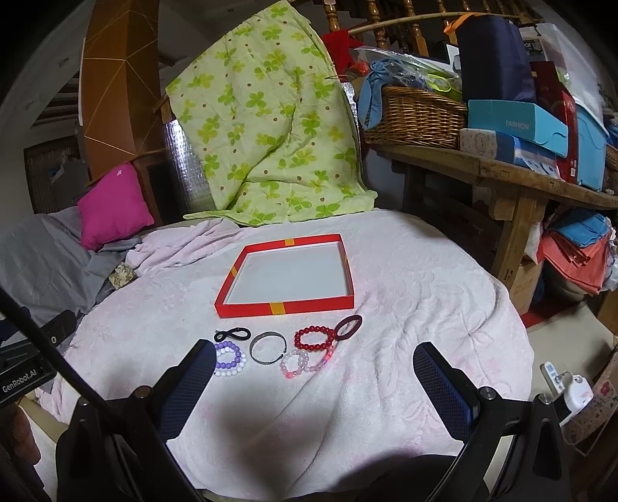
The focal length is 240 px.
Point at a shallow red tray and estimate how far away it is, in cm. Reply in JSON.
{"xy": [284, 307], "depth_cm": 41.5}
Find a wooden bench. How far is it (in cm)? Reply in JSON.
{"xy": [502, 174], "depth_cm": 34.8}
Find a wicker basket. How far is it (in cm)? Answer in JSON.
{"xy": [413, 116], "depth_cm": 61.2}
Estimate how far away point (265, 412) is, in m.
0.274
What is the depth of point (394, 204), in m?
1.219
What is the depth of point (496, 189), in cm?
41.5
